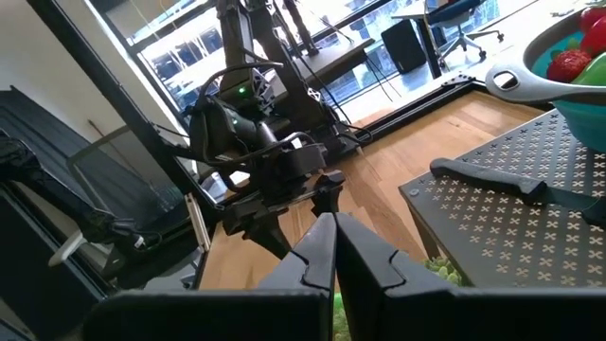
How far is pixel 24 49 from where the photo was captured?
267.9 cm

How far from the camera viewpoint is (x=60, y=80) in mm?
2849

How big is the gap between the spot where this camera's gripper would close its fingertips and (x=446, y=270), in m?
0.14

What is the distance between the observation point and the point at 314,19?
3.37 m

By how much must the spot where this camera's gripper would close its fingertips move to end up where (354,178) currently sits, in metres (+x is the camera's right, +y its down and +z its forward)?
(0.087, -0.002, 0.551)

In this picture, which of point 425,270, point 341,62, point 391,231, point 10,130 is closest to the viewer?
point 425,270

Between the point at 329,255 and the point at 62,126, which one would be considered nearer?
the point at 329,255

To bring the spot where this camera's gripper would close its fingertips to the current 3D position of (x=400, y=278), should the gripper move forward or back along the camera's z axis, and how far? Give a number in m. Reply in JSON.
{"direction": "back", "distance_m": 0.047}

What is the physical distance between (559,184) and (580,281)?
89 millimetres

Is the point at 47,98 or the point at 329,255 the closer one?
the point at 329,255

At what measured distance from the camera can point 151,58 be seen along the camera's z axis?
3368 mm

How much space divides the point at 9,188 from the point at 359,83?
3307mm

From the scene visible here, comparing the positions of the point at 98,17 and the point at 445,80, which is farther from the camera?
the point at 98,17

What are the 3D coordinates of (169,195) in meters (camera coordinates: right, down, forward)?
(-0.884, 0.158, 1.943)

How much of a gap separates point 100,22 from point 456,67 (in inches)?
142.71

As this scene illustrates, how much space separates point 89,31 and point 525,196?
3832mm

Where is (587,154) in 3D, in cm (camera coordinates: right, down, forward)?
(22.6, -1.3, 24.8)

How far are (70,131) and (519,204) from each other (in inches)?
136.63

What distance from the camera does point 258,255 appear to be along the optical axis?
1.960 feet

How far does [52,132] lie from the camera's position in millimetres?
2524

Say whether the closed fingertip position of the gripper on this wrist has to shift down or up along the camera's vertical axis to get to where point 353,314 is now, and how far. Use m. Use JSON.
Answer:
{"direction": "down", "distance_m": 0.019}

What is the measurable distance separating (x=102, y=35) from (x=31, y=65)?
66.0 cm

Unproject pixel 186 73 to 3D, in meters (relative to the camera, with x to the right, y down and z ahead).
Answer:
(-1.405, -1.109, 3.487)

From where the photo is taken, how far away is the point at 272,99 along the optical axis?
0.46 metres

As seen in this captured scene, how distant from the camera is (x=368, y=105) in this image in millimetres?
3245

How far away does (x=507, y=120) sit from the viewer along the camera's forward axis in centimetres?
57.0

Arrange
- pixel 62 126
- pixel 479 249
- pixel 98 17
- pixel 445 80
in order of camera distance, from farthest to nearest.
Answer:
pixel 98 17 > pixel 62 126 > pixel 445 80 > pixel 479 249
